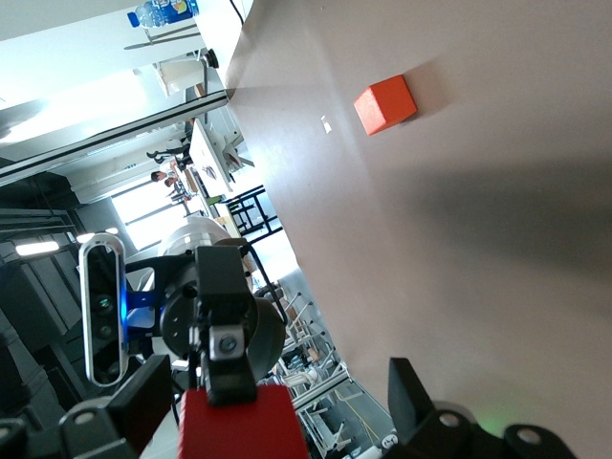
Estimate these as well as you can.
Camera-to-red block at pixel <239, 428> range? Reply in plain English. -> The z-distance from the camera to the red block at pixel <239, 428> is 0.137 meters.
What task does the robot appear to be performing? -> Possibly handling blocks on a table.
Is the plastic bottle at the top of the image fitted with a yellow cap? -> No, its cap is blue.
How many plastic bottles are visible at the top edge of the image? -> One.
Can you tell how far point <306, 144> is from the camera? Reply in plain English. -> Point <306, 144> sits 0.793 meters from the camera.
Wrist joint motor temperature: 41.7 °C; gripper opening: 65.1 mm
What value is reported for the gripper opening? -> The reported gripper opening is 65.1 mm.
